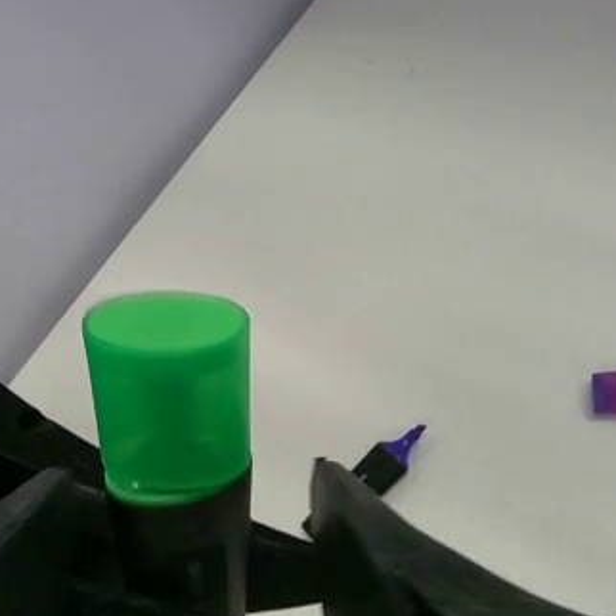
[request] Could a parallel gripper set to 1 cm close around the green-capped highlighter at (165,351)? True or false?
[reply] False
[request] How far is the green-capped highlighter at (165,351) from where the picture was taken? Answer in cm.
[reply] The green-capped highlighter at (165,351) lies at roughly 11.6 cm from the camera.
